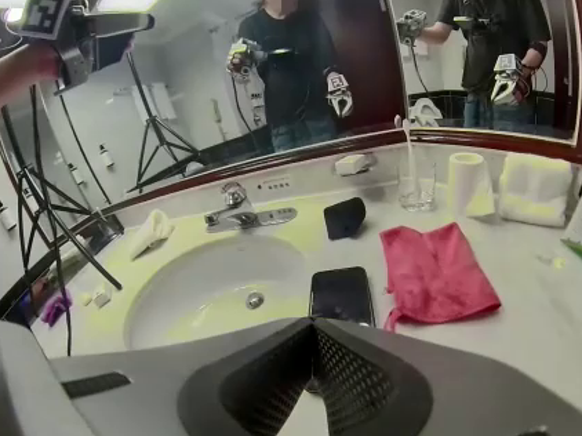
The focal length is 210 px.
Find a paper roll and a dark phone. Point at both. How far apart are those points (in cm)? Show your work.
Paper roll: pixel (469, 184), depth ≈ 31.9 cm
Dark phone: pixel (341, 291), depth ≈ 26.8 cm
Difference across the image ≈ 28.6 cm
Depth difference = 31.9 − 26.8 = 5.1 cm
Total distance = √(difference across the image² + depth difference²) = √(28.6² + 5.1²) = 29.1 cm
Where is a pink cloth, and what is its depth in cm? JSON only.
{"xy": [439, 284], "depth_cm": 23.5}
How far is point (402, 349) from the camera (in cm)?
6.7
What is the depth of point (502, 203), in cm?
30.9
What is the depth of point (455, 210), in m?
0.36
